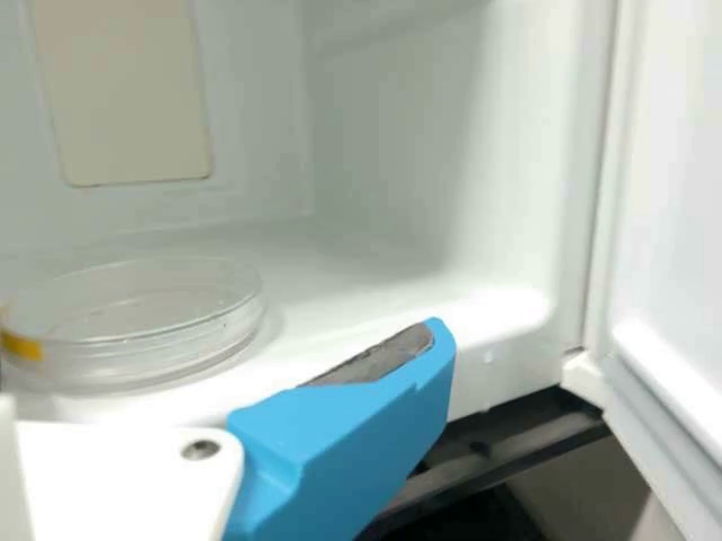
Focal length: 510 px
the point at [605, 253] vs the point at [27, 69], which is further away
The point at [27, 69]

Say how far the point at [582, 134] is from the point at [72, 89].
0.300 m

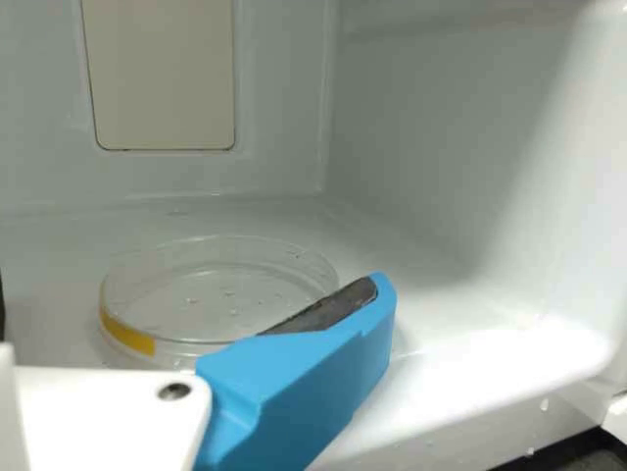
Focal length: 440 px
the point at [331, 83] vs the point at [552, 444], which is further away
The point at [331, 83]

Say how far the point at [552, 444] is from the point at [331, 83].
0.263 m

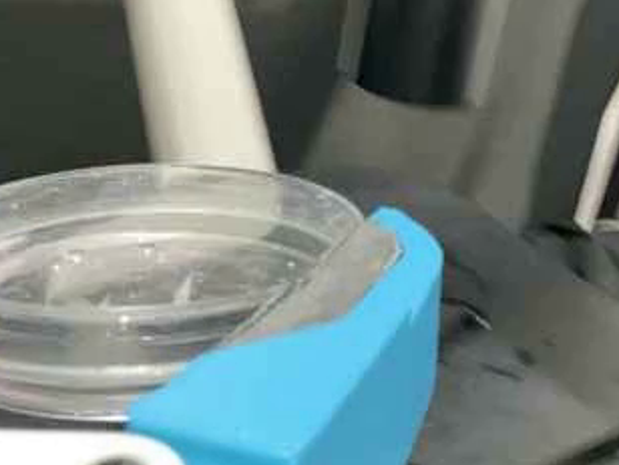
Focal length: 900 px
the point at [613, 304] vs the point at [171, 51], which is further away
The point at [171, 51]

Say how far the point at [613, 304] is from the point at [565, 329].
0.030 m

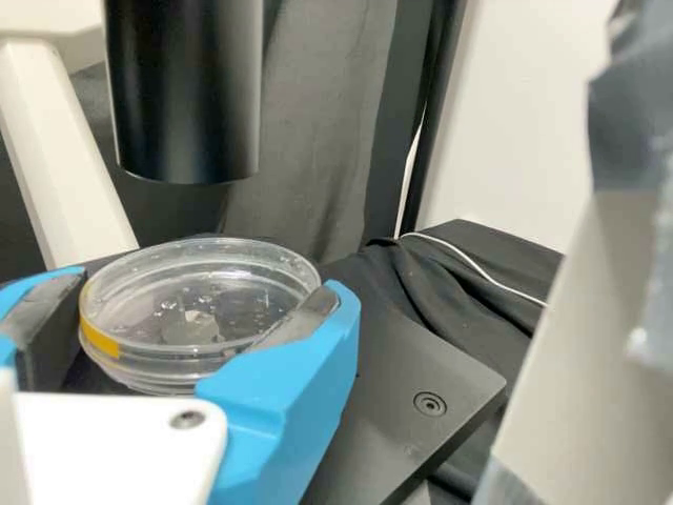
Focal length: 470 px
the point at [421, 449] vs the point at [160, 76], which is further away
The point at [421, 449]

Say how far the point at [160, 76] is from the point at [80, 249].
0.145 m

